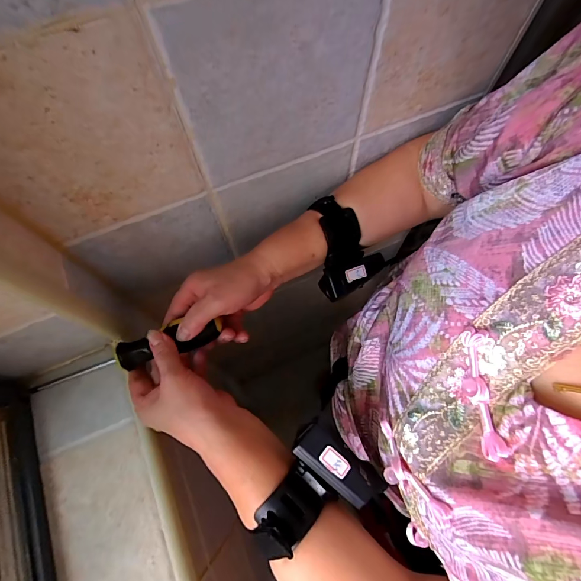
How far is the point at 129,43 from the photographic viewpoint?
18.7 cm

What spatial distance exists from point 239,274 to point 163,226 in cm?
8.9

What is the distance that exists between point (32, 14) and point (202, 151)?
123mm

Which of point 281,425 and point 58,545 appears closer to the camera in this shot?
point 58,545

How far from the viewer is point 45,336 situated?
300mm

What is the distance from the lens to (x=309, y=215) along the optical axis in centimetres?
34.7

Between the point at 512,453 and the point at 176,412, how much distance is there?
23.5 cm

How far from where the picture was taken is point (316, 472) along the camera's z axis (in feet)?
0.875

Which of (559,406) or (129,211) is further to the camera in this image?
(129,211)

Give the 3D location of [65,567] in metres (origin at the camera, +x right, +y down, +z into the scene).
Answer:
(-0.193, 0.238, 0.297)

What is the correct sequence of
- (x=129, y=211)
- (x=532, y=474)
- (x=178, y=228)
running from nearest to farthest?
(x=532, y=474) → (x=129, y=211) → (x=178, y=228)

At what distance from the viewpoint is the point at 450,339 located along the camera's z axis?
22.0 centimetres

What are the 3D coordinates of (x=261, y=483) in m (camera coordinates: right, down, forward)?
(-0.022, 0.144, 0.258)

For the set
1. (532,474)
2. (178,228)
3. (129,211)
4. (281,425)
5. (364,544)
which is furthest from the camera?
(281,425)

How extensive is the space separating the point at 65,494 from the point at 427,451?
32.0 cm

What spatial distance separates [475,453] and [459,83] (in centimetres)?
32.1

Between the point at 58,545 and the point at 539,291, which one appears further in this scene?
the point at 58,545

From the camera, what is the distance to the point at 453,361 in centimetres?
21.7

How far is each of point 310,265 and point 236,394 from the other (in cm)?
98.1

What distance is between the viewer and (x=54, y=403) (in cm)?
34.3

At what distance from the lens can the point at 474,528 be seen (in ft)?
0.597

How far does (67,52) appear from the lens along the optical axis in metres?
0.180

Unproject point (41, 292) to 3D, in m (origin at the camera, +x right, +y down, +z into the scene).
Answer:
(-0.182, 0.002, 0.252)
